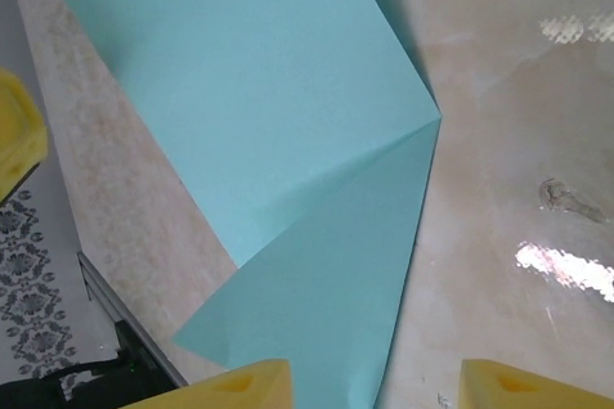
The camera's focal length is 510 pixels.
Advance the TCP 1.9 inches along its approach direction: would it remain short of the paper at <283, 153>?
yes
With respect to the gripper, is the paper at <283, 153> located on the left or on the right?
left
